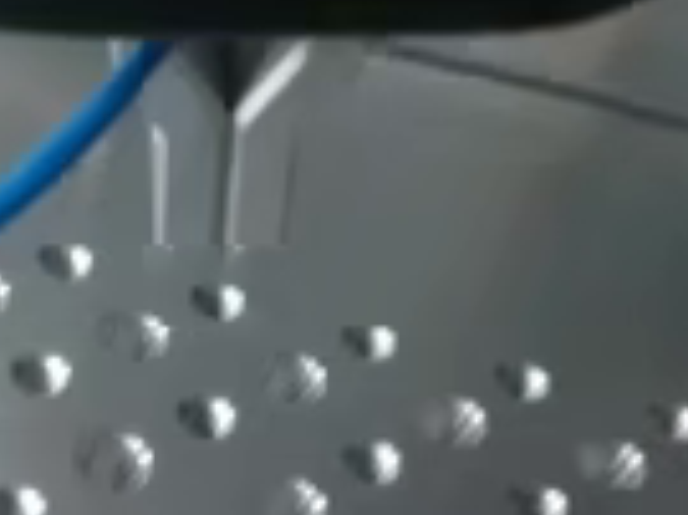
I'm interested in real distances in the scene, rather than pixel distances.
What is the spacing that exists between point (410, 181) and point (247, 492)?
0.07m

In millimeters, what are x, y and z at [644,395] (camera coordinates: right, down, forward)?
(38, 17, 210)

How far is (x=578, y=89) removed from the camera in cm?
26.0

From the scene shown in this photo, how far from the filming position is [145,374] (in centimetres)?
18.2

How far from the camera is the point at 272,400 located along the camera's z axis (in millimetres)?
187

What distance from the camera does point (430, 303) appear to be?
0.687ft

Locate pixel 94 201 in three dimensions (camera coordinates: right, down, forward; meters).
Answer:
(-0.033, -0.007, 0.201)

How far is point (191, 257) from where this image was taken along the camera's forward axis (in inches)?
7.86

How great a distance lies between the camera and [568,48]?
10.59 inches

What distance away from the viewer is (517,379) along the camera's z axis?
0.20 m

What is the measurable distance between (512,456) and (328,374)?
24 millimetres

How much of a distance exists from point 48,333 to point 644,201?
102 millimetres

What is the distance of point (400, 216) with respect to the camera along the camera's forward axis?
0.22 metres

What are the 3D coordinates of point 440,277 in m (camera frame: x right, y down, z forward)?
(0.013, 0.003, 0.214)

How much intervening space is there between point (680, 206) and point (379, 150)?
0.05m

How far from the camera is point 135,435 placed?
175 mm

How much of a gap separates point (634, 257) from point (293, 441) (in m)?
0.07
